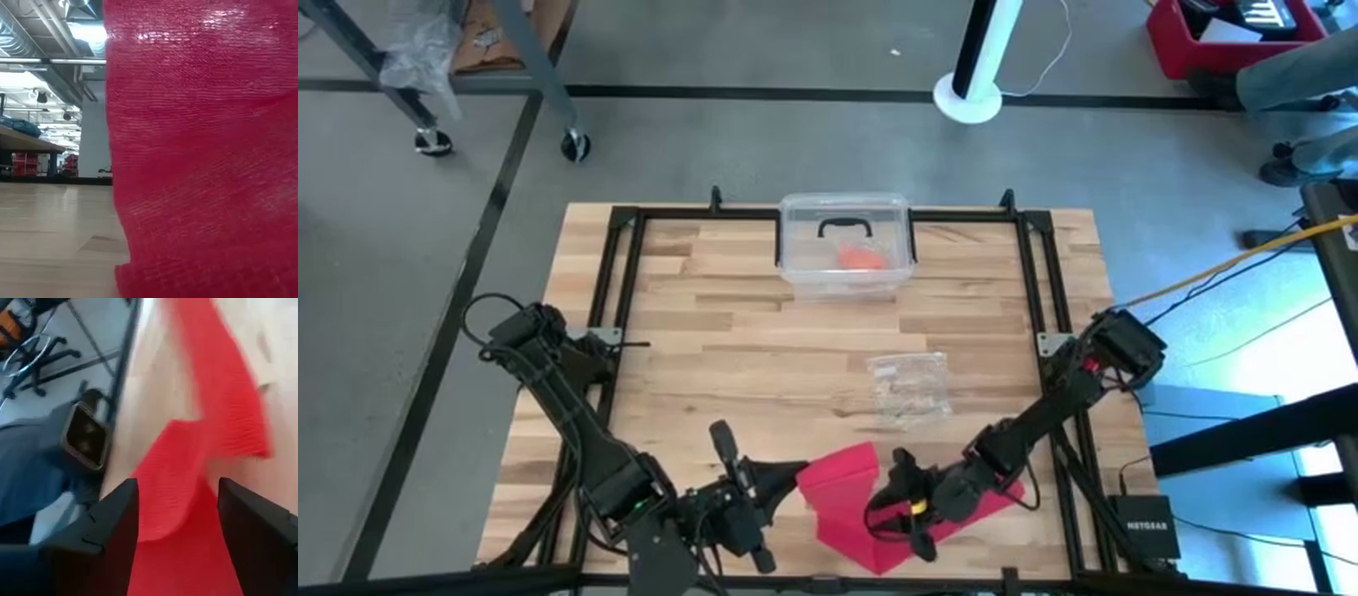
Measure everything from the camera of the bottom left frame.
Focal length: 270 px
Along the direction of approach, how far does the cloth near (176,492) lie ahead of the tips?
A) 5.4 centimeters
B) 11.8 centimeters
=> A
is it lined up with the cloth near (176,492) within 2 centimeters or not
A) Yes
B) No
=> B
